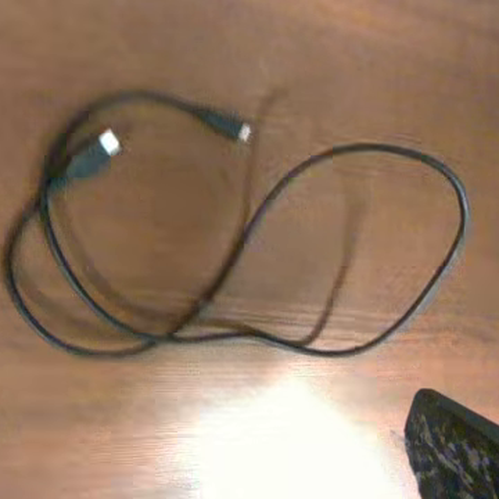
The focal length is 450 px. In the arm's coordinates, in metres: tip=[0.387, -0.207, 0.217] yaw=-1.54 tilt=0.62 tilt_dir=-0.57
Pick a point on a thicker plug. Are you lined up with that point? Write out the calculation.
Thicker plug: pixel (89, 157)
Where the gripper would land if it went straight down: (73, 311)
Offset right in the picture: about 0.007 m
Offset up in the picture: about 0.105 m
Picture right, in the arm's axes = (cos(yaw), sin(yaw)) = (cos(-1.54), sin(-1.54)) = (0.031, -1.000)
Picture up, in the arm's axes = (-sin(yaw), cos(yaw)) = (1.000, 0.031)
Move = offset right * picture right + offset up * picture up = 0.007 * (0.031, -1.000) + 0.105 * (1.000, 0.031) = (0.105, -0.004) m
New position = tip + move = (0.387, -0.207) + (0.105, -0.004) = (0.492, -0.211) m
Distance to move = sqrt(0.105^2 + (-0.004)^2) = 0.105 m
Lined up (within 0.02 m)? 0.105 >= 0.02, so no
